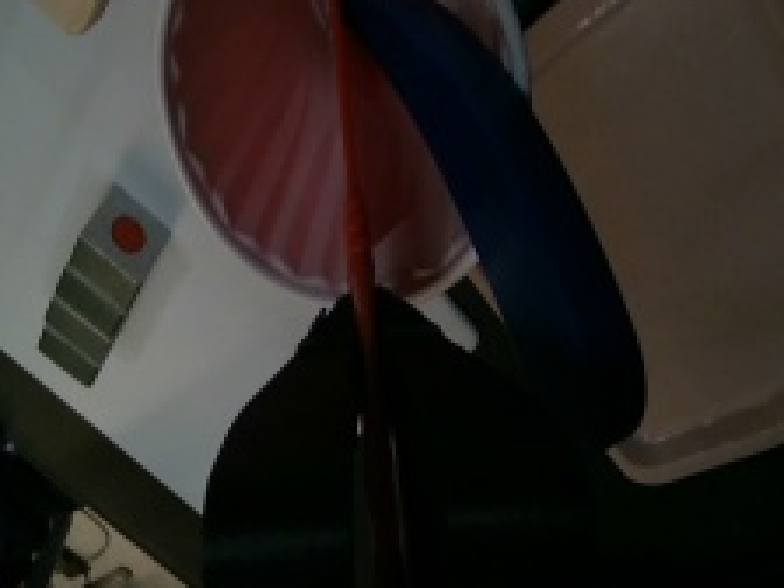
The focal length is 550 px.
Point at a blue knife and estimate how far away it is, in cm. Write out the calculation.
Position in the image: (502, 232)
Endpoints: (465, 221), (565, 171)
Size in pixels = √((565 − 465)² + (221 − 171)²) = 112 px
Real size ≈ 2.6 cm
Distance = focal length × real size ÷ size in pixels = 550 × 2.6 ÷ 112 = 12.8 cm
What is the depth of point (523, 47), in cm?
13.3
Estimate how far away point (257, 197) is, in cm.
19.2
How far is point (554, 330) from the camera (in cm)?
11.3
